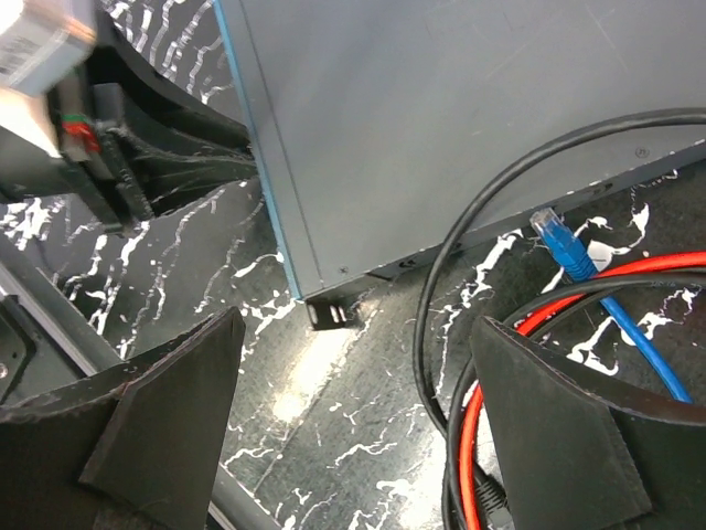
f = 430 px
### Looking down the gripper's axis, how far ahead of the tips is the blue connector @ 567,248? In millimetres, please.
62 millimeters.

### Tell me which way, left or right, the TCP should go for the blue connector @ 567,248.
Right.

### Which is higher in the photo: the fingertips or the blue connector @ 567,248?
The blue connector @ 567,248.

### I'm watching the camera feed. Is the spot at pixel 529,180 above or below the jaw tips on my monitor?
Above.

